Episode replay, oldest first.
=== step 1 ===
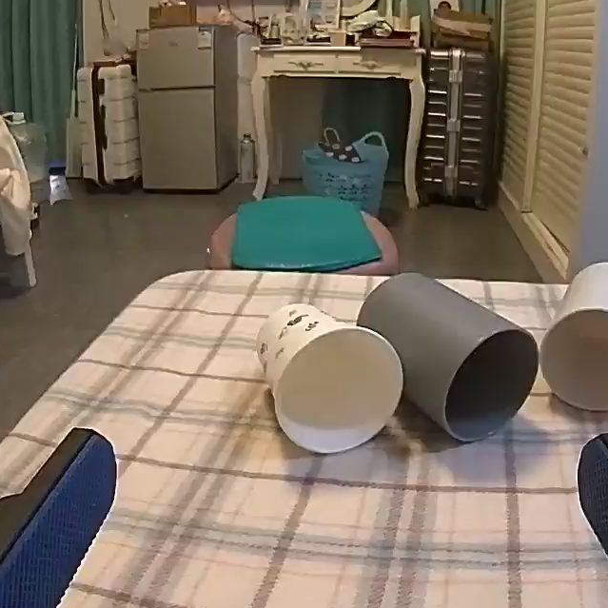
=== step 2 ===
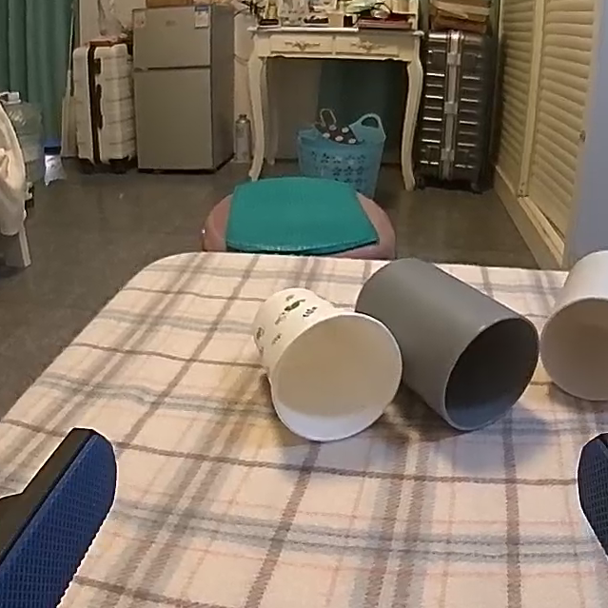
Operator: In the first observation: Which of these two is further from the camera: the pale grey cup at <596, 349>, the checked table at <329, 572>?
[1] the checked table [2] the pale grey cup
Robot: 2
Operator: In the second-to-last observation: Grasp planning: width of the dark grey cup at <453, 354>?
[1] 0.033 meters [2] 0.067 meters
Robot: 2
